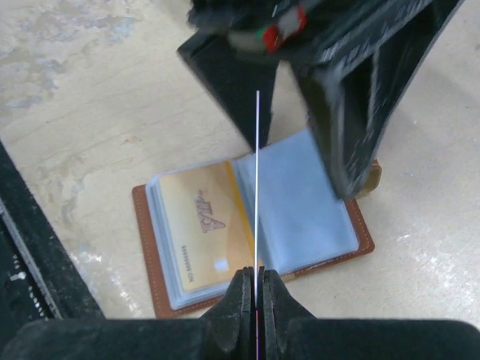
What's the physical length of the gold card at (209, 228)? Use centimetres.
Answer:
about 8.5 centimetres
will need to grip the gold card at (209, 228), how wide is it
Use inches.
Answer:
about 2.1 inches
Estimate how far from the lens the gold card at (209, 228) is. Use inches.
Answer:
about 9.7 inches
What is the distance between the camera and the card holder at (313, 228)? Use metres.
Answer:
about 0.239 metres
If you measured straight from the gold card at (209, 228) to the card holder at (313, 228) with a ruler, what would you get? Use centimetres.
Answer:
about 7.1 centimetres
